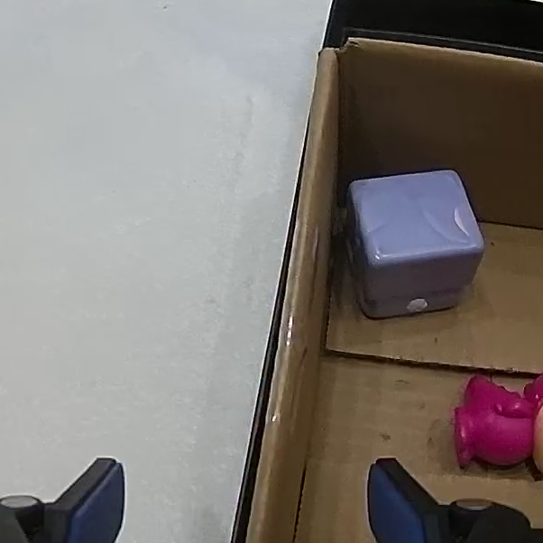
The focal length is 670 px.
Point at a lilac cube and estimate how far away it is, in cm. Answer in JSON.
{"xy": [418, 243], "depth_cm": 22.7}
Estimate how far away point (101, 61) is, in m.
0.352
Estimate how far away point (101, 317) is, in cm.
28.3
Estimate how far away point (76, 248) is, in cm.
30.0
